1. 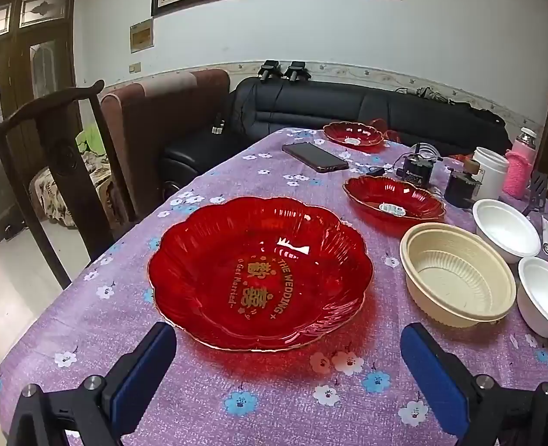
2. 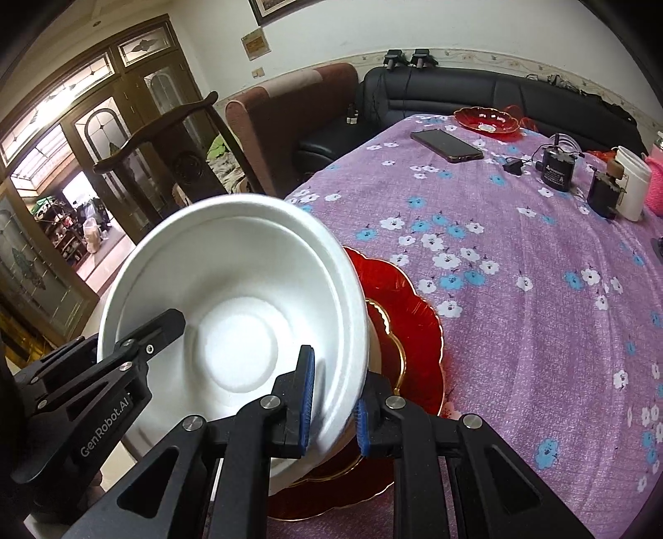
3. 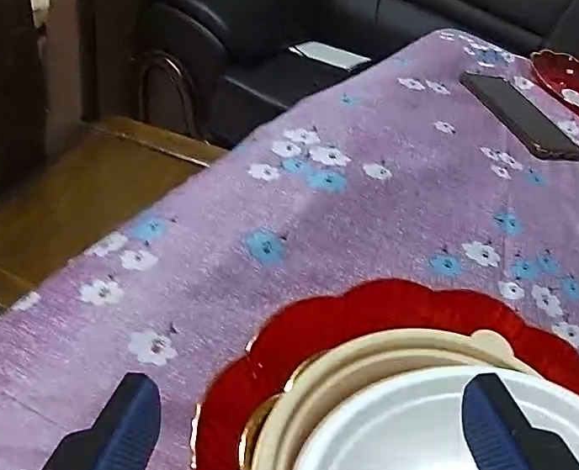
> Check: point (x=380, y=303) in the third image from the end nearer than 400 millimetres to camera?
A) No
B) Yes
B
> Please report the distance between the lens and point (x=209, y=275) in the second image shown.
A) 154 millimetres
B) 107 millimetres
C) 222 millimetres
A
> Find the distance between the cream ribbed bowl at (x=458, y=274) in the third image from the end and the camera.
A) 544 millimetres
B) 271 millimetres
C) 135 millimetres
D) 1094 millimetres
B
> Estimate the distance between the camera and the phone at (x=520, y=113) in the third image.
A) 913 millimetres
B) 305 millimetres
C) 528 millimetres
C
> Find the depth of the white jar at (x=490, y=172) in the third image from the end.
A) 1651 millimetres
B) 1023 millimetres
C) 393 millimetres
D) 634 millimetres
C
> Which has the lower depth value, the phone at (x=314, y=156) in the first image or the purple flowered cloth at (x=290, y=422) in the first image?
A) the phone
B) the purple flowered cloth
B
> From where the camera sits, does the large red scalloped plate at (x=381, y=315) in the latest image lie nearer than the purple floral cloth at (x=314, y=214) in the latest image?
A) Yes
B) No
A
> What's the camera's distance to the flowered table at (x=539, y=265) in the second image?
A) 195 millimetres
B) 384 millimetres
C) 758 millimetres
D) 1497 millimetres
A
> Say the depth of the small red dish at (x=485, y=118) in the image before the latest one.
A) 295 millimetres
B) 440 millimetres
B
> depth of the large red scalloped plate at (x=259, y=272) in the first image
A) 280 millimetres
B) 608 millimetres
A
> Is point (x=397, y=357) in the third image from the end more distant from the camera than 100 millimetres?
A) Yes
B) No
A
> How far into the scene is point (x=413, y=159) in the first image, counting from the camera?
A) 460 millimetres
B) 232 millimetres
A
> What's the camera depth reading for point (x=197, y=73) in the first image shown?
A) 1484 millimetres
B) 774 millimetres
A
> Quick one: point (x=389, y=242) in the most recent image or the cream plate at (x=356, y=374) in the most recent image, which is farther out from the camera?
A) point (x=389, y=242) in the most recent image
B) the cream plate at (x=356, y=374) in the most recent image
A
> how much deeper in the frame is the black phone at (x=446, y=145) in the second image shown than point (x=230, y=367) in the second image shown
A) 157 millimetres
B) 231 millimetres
B
